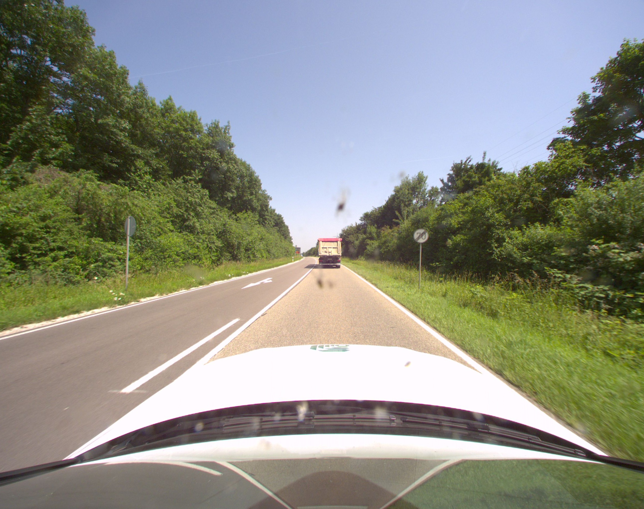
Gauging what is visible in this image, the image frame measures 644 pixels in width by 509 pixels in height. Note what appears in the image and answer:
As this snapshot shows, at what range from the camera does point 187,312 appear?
6.39 metres

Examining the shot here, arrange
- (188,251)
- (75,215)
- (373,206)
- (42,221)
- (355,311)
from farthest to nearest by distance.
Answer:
(373,206), (188,251), (75,215), (42,221), (355,311)

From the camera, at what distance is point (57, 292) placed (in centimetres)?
773

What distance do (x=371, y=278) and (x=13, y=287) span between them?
46.8 ft

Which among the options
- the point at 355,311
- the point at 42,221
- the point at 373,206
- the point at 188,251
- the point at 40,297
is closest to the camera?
the point at 355,311

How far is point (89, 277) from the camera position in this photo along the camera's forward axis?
11.1 meters

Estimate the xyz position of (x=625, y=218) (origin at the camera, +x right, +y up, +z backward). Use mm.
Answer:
(7553, 851, -6087)

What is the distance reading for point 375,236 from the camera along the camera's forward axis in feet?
151

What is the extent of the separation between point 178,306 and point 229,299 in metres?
1.59

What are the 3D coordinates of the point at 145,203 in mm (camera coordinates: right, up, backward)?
(-12106, 3240, -16131)

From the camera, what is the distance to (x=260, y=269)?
23676 mm

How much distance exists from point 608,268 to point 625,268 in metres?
0.35

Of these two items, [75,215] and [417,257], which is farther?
[417,257]

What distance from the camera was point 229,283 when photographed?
12553 millimetres

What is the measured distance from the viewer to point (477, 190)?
11668 mm

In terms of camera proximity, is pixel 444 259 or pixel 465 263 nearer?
pixel 465 263

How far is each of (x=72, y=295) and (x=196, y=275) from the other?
21.6ft

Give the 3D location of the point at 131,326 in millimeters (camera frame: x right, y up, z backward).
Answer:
(-4247, -1570, -5238)

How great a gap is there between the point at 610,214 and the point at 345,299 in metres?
8.40

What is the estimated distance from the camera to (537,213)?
13.5 metres

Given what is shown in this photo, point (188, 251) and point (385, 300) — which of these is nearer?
point (385, 300)

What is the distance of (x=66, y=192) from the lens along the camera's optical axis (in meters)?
12.1

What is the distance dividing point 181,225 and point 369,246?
29.3m
